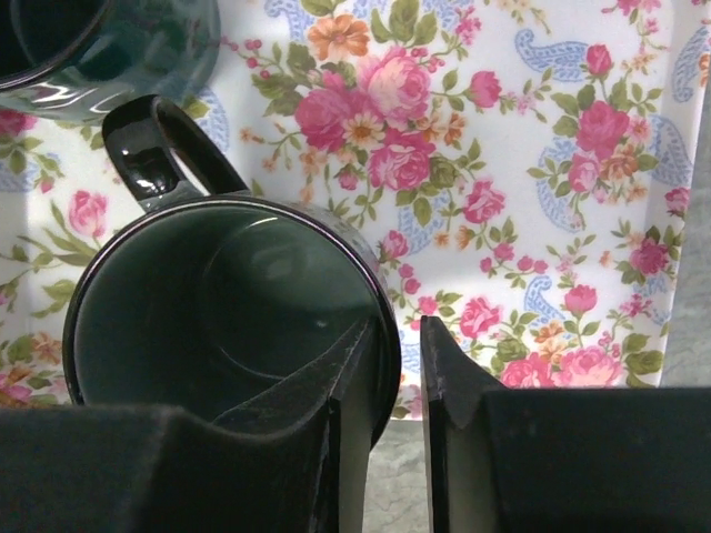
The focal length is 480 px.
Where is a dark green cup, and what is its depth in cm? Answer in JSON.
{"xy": [224, 289], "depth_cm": 18.3}
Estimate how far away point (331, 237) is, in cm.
13.2
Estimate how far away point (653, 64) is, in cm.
21.9
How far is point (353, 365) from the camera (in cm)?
9.8
